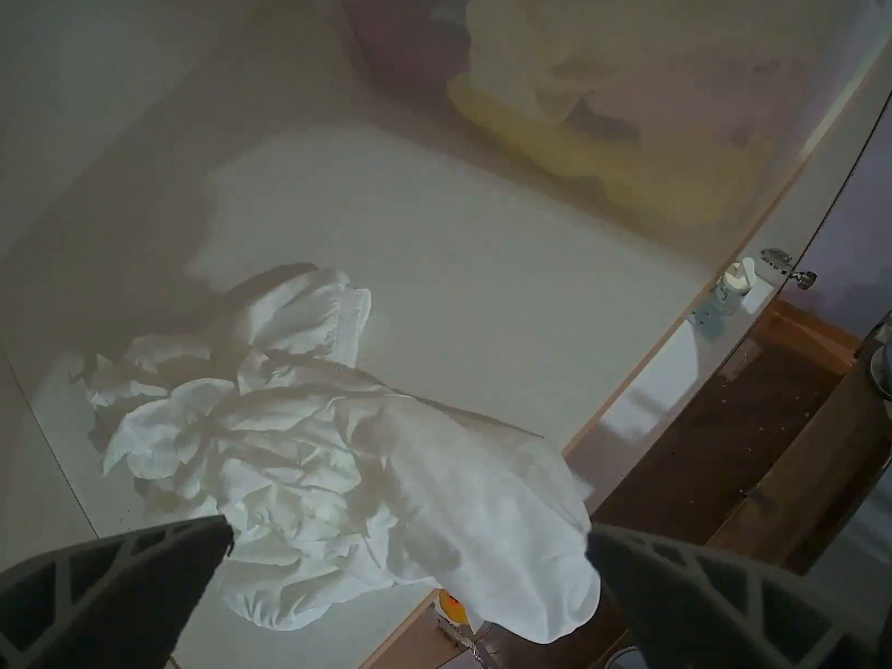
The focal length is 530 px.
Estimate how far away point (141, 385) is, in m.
0.310
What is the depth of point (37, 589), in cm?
7.1
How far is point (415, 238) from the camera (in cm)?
36.2
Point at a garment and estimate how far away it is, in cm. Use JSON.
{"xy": [409, 532], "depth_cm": 24.0}
